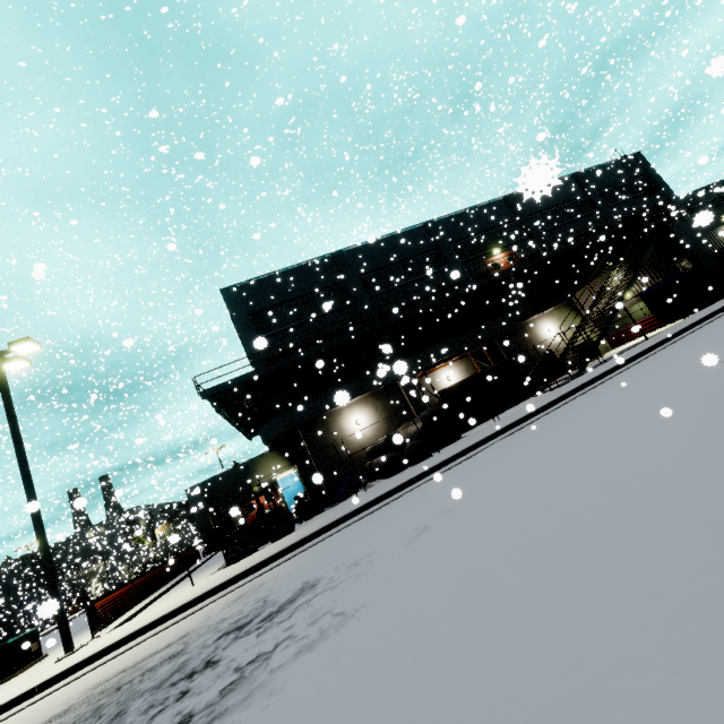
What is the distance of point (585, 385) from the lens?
1272 centimetres

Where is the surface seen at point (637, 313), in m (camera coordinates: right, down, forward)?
(18.68, -3.26, 24.55)

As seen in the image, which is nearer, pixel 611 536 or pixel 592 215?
pixel 611 536

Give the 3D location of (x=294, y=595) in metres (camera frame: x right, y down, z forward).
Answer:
(-1.09, 3.77, 5.84)

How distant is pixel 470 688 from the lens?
2102 mm

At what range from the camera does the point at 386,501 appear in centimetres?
1011

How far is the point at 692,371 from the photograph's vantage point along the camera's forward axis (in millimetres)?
7270

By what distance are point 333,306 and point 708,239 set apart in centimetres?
2280

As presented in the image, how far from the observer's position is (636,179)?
3397 centimetres

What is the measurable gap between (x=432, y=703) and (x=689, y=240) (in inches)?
1074

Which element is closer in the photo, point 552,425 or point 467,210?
point 552,425

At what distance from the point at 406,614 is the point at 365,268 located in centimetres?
2472

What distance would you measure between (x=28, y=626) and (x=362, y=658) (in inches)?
2852

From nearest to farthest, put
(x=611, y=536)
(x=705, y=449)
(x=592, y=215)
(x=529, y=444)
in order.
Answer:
(x=611, y=536)
(x=705, y=449)
(x=529, y=444)
(x=592, y=215)

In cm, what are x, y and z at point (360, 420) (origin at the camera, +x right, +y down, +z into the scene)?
(-10, 359, 2231)

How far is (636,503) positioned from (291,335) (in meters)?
22.0

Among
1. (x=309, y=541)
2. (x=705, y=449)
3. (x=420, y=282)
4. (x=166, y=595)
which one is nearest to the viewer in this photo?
(x=705, y=449)

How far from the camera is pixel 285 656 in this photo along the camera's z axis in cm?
376

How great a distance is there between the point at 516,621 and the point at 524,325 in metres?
27.1

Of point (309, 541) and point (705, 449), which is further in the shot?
point (309, 541)

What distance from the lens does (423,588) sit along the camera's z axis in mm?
3688

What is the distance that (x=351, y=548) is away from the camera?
23.4 ft

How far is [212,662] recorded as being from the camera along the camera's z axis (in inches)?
186
